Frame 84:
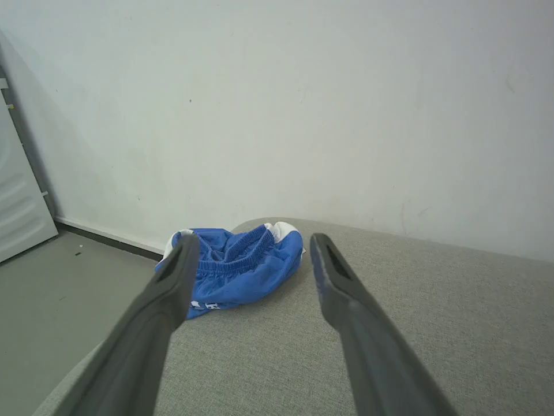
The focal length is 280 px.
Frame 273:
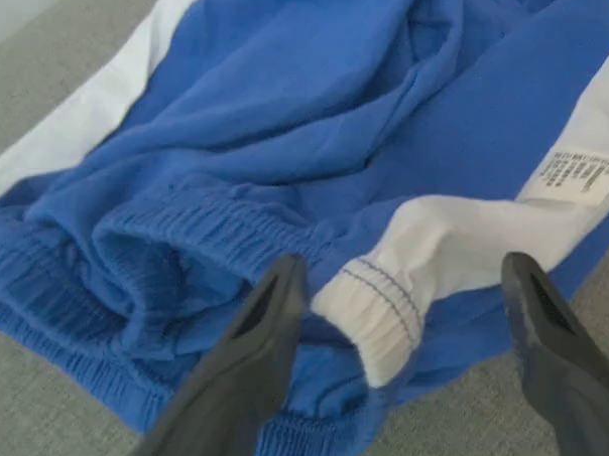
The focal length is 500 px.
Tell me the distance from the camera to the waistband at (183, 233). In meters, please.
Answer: around 0.132 m
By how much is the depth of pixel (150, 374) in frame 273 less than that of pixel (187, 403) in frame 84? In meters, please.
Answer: 0.085 m
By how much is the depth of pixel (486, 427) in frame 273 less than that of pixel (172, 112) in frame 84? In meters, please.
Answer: 0.547 m
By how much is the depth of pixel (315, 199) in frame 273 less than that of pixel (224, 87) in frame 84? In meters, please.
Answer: 0.455 m
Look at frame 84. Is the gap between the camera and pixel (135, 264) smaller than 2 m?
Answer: yes
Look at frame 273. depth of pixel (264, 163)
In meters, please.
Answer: around 0.155 m
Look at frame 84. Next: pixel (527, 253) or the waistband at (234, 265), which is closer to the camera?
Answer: the waistband at (234, 265)
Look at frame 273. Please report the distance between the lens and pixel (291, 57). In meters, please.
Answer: around 0.171 m
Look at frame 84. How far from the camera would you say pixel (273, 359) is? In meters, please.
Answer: around 0.270 m
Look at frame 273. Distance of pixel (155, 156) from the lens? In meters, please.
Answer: around 0.169 m
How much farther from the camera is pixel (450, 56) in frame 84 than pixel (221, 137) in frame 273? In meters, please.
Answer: 0.265 m
